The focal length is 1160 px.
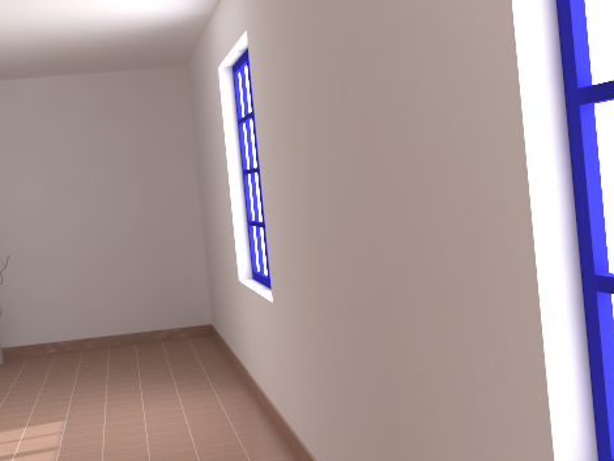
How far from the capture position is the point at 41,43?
831 centimetres

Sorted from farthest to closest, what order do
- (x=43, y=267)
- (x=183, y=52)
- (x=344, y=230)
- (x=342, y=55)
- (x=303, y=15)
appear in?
(x=43, y=267)
(x=183, y=52)
(x=303, y=15)
(x=344, y=230)
(x=342, y=55)

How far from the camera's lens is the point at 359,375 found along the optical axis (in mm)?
3925

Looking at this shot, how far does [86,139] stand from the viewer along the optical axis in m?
10.5

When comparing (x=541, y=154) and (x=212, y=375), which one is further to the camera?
(x=212, y=375)

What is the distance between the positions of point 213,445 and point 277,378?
49 centimetres

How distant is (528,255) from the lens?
7.13 feet

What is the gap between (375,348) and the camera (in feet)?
11.9

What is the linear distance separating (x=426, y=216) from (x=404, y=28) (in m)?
0.47

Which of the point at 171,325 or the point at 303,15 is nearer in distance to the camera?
the point at 303,15

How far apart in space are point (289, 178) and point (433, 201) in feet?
7.55

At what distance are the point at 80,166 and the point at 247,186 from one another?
328cm

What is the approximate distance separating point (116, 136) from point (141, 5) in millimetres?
3593

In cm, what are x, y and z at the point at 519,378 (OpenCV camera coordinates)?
(42, 29, 230)

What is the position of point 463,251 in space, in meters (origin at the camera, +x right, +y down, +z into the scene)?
(0.35, 0.05, 2.59)

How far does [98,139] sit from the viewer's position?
1055 cm

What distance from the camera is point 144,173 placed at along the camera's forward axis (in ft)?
34.9

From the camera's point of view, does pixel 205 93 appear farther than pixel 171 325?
No

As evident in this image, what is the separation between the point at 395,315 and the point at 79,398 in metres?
5.03

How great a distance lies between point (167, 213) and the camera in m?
10.7

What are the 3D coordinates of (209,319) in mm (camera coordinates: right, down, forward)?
(-902, 821, 10751)

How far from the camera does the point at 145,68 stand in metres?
10.5

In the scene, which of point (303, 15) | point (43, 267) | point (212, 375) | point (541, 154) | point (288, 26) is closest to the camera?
point (541, 154)
